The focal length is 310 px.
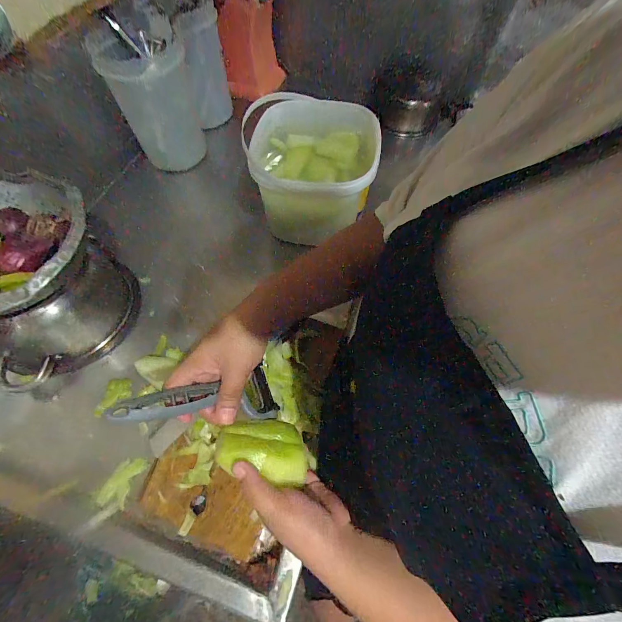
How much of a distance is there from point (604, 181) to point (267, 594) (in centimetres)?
50.0

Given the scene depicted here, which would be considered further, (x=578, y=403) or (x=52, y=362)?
(x=52, y=362)

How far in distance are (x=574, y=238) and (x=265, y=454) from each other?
0.896 ft

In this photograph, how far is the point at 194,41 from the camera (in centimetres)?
71.6

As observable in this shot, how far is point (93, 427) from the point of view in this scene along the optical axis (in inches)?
18.41

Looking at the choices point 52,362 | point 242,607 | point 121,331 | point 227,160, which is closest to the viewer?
point 242,607

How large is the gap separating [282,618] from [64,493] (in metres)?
0.33

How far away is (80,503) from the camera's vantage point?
16.62 inches

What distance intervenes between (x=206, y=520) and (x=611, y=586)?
0.40 m

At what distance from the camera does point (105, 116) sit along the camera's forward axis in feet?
1.93

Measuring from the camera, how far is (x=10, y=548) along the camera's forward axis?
15.15 inches

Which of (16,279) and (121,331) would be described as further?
(121,331)

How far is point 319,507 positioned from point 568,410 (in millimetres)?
210

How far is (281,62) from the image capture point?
2.548ft

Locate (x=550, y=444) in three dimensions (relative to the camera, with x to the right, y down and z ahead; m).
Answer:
(0.117, 0.065, 0.151)

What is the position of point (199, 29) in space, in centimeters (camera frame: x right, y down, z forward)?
(-24.2, -61.0, 66.8)

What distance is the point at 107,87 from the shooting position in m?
0.55

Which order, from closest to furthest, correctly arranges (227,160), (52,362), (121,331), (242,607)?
(242,607) → (52,362) → (121,331) → (227,160)

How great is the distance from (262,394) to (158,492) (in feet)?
0.76

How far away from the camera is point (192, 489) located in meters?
0.41

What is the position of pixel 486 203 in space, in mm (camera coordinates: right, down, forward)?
(107, -65, 187)

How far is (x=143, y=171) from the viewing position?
2.336 ft

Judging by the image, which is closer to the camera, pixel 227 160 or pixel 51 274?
pixel 51 274
